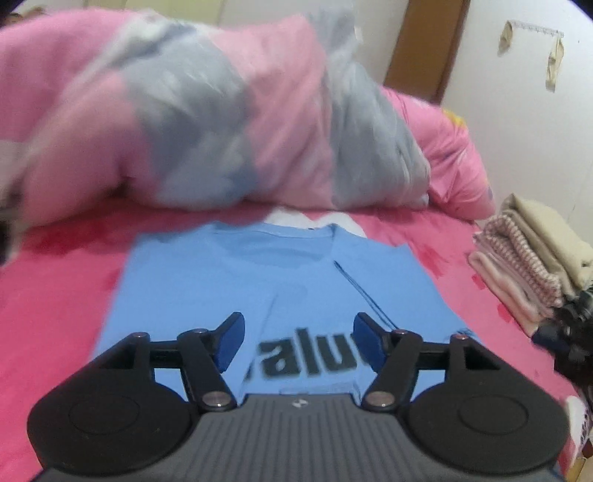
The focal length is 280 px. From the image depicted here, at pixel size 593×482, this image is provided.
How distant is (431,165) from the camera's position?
2.070 feet

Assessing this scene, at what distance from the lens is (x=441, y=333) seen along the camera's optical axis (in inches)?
12.40

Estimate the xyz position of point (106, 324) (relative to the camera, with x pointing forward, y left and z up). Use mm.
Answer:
(216, 184, -70)

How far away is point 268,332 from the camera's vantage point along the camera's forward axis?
0.27 meters

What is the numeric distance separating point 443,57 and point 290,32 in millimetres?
1962

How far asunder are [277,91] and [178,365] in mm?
349

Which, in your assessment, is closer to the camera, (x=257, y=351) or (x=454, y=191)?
(x=257, y=351)

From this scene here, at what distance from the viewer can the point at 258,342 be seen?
25.7cm

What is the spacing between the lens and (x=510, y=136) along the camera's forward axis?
114.6 cm

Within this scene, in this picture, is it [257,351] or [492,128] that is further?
[492,128]

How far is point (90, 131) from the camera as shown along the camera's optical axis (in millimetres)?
207

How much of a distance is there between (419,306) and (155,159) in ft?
1.25

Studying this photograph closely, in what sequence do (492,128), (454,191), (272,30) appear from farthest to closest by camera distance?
(492,128), (454,191), (272,30)

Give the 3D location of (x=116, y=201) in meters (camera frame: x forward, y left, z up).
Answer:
(0.368, 0.286, 0.079)

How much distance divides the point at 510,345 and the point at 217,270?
454 millimetres

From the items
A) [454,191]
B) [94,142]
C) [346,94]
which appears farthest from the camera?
[454,191]

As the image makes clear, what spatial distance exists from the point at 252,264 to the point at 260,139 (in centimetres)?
16.1

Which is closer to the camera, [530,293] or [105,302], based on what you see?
[105,302]

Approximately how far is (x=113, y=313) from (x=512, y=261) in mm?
620

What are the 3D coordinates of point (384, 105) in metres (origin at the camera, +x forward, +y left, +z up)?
(0.457, -0.166, 0.278)

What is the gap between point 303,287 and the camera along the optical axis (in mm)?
336

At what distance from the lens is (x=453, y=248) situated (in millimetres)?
540

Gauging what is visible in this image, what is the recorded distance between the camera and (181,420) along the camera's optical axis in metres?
0.05
